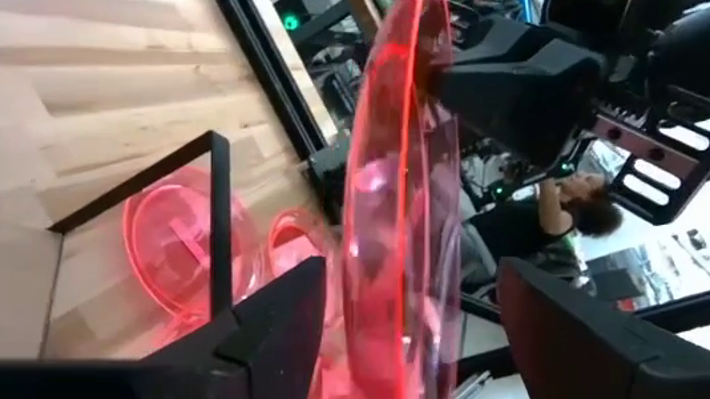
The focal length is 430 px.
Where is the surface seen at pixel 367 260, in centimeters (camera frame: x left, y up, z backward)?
(-0.3, -1.3, -9.4)

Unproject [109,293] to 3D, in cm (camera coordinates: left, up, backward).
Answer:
(18.2, -7.0, -32.8)

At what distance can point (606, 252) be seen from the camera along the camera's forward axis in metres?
4.48

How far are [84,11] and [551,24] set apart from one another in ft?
1.36

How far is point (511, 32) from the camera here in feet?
0.72

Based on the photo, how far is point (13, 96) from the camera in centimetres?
32.8

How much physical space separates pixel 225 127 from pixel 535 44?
0.40 m

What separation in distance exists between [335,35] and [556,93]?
193.7 cm

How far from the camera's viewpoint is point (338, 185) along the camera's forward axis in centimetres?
65.5

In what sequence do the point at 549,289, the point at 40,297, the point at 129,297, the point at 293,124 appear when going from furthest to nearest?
1. the point at 293,124
2. the point at 129,297
3. the point at 40,297
4. the point at 549,289

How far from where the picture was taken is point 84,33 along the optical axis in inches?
15.96

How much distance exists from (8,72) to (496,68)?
351 mm

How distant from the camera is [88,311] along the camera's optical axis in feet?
1.01

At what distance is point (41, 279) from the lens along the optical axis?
0.25 m

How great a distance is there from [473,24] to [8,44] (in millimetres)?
344

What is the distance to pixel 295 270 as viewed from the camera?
0.09 metres

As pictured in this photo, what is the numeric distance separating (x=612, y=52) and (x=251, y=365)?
243 mm

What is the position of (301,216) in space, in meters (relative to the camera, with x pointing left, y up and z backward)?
(0.073, -0.023, -0.596)

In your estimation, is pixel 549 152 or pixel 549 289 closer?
pixel 549 289

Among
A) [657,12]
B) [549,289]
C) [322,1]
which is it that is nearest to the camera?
[549,289]

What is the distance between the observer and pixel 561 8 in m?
0.23

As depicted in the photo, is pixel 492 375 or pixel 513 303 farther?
pixel 492 375

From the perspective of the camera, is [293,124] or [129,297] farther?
[293,124]
